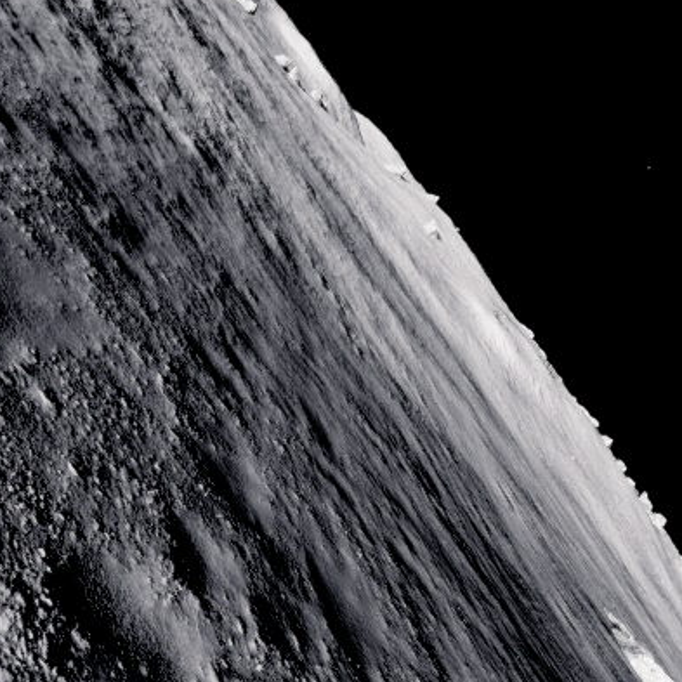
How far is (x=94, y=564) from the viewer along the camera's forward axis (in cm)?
332

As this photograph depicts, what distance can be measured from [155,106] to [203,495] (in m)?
14.5

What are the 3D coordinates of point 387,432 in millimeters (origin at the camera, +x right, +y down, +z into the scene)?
(1212, 2262, 14188)

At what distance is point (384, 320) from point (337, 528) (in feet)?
71.6

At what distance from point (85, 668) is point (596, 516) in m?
68.8

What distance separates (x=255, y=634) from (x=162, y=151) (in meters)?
11.9

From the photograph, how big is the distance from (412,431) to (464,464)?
19.6 ft

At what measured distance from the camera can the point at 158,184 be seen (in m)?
11.2

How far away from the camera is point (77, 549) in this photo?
3.28 metres

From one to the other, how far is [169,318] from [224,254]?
5.40 meters

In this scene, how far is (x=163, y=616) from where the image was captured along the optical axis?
3507 mm

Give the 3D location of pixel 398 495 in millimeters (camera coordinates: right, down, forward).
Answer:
(1119, 2901, 10840)

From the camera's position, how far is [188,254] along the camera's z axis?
971 centimetres

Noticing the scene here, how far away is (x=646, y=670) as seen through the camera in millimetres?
25971

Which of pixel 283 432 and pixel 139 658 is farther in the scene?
pixel 283 432

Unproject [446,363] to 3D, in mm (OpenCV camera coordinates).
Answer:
(7851, 1527, 40720)

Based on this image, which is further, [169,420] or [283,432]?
[283,432]

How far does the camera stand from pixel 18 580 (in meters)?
2.85

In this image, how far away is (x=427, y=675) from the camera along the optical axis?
6.25 metres

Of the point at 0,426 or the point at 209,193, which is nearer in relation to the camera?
the point at 0,426

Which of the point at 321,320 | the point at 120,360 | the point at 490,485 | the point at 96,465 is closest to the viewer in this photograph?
the point at 96,465

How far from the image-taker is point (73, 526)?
3.37 metres

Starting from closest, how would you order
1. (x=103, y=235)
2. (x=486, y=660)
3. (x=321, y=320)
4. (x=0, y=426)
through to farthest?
(x=0, y=426) → (x=103, y=235) → (x=486, y=660) → (x=321, y=320)
